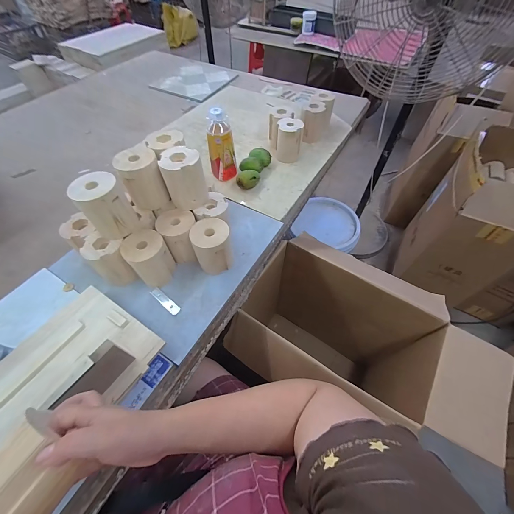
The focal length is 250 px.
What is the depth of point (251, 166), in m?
0.71
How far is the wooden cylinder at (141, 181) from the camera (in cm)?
51.5
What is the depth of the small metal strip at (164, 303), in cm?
51.3
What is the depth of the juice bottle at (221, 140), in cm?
66.9
